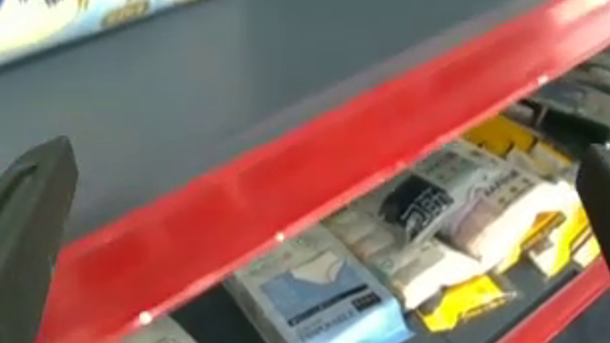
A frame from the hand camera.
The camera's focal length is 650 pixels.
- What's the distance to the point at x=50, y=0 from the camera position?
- 0.266 meters.
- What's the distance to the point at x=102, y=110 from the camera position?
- 0.255 meters.
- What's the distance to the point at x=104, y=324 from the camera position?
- 0.217 meters.
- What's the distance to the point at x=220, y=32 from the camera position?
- 0.296 meters.
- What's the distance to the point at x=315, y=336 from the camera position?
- 0.574 meters.
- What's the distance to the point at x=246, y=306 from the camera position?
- 0.626 meters.
